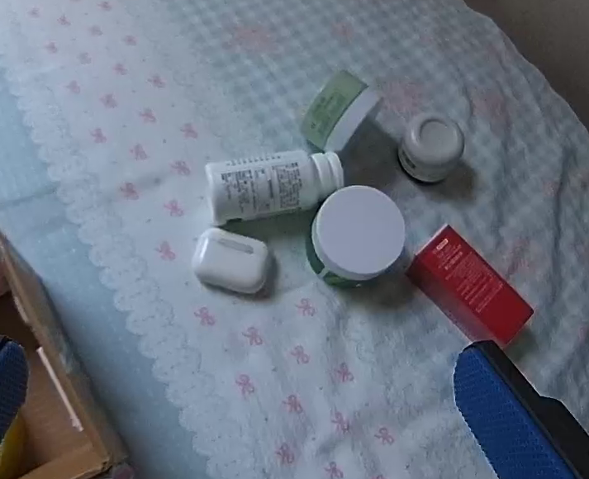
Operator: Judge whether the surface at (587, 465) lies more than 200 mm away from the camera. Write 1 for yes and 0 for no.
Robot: 0
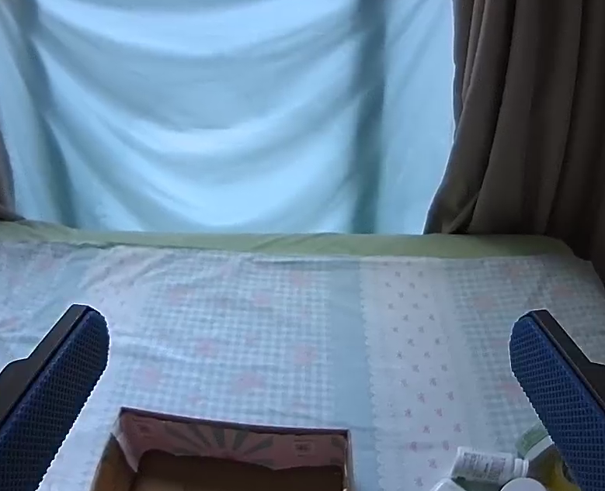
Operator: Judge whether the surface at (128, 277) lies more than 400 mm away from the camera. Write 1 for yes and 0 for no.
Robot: 1
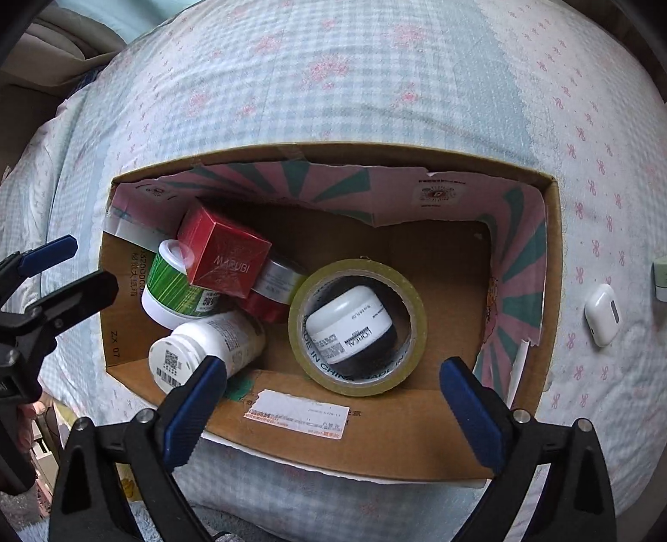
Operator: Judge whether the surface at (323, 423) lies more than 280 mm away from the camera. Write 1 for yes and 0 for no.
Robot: 0
